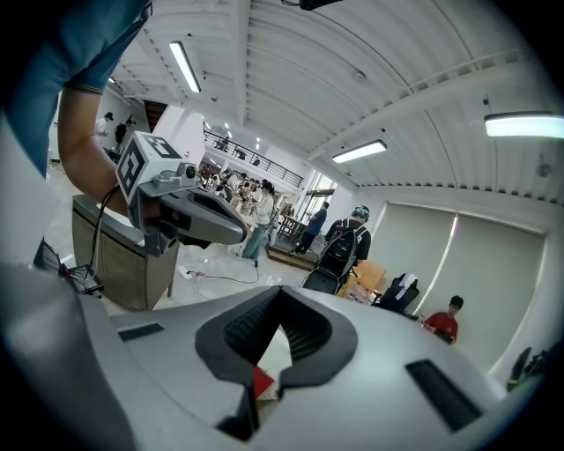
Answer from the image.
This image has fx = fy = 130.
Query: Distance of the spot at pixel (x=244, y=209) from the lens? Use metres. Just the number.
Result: 2.607
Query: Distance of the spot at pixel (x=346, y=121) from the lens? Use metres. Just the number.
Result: 1.665
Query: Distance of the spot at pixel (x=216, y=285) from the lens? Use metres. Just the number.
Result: 1.483
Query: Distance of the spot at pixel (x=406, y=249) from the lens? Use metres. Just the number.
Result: 2.142
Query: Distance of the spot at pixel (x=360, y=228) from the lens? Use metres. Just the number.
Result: 1.260
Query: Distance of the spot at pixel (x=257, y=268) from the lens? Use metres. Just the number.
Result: 2.387
